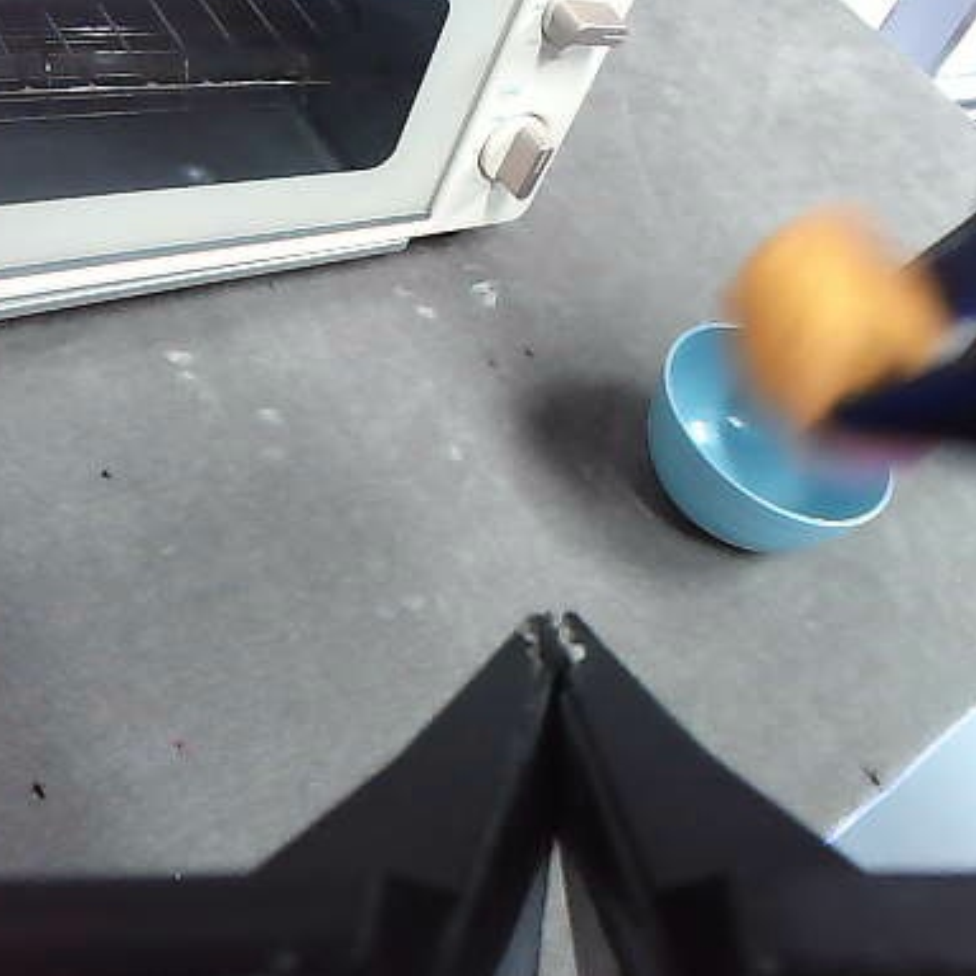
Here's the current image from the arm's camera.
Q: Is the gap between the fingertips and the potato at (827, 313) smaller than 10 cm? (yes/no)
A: No
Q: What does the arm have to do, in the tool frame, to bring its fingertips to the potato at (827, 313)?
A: Right by 8.2 cm, down by 2.0 cm and forward by 23.1 cm
